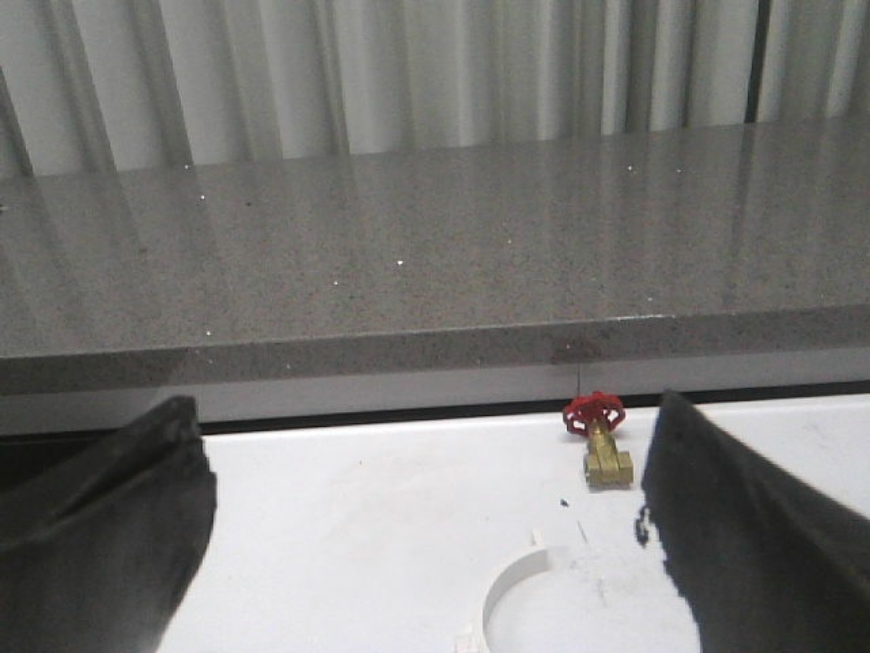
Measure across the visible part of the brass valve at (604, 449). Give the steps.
Physical span ≈ 7.2 cm
Opposite edges: (588, 396), (615, 484)
Span in the image = √((615 - 588)² + (484 - 396)²) = 92 px
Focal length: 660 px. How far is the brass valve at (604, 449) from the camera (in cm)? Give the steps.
Depth = focal length × physical span / span in the image = 660 × 7.2 / 92 = 51.7 cm
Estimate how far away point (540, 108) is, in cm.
110.6
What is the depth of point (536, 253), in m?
0.696
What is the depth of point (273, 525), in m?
0.511
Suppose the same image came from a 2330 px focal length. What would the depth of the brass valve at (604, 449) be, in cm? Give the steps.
Depth = focal length × physical span / span in the image = 2330 × 7.2 / 92 = 182.3 cm
